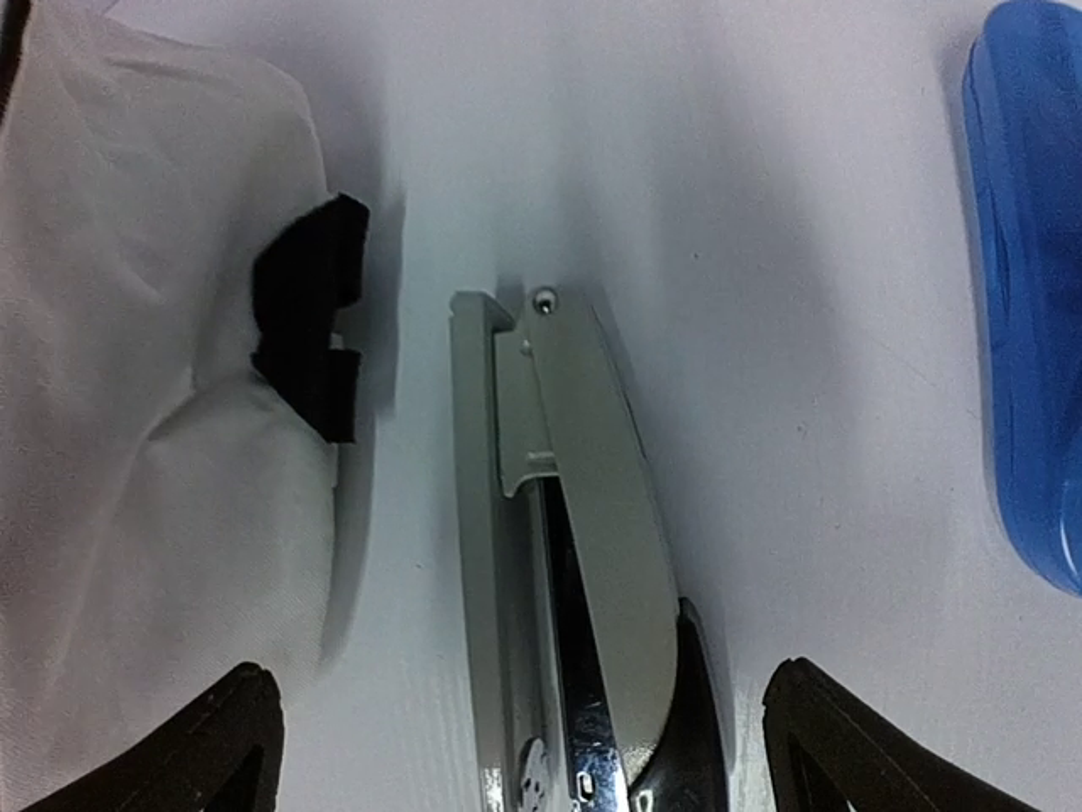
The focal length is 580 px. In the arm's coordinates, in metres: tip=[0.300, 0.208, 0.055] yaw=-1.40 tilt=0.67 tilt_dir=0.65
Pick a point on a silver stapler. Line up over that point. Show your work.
Silver stapler: at (575, 559)
Where the gripper would land: (592, 645)
Error right in the picture ≈ -0.005 m
Error up in the picture ≈ 0.020 m
Picture right, in the arm's axes = (cos(yaw), sin(yaw)) = (cos(-1.40), sin(-1.40)) = (0.170, -0.985)
Picture up, in the arm's axes = (-sin(yaw), cos(yaw)) = (0.985, 0.170)
Move = error right * picture right + error up * picture up = -0.005 * (0.170, -0.985) + 0.020 * (0.985, 0.170) = (0.019, 0.008) m
New position = tip + move = (0.300, 0.208) + (0.019, 0.008) = (0.319, 0.216) m
Length of the move = sqrt(0.019^2 + 0.008^2) = 0.021 m
Already lined up (within 0.02 m)? 0.021 >= 0.02, so no
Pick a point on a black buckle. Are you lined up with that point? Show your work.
Black buckle: at (313, 330)
Where the gripper would land: (592, 645)
Error right in the picture ≈ -0.071 m
Error up in the picture ≈ 0.078 m
Picture right, in the arm's axes = (cos(yaw), sin(yaw)) = (cos(-1.40), sin(-1.40)) = (0.170, -0.985)
Picture up, in the arm's axes = (-sin(yaw), cos(yaw)) = (0.985, 0.170)
Move = error right * picture right + error up * picture up = -0.071 * (0.170, -0.985) + 0.078 * (0.985, 0.170) = (0.065, 0.083) m
New position = tip + move = (0.300, 0.208) + (0.065, 0.083) = (0.365, 0.291) m
Length of the move = sqrt(0.065^2 + 0.083^2) = 0.105 m
Lined up (within 0.02 m)? 0.105 >= 0.02, so no
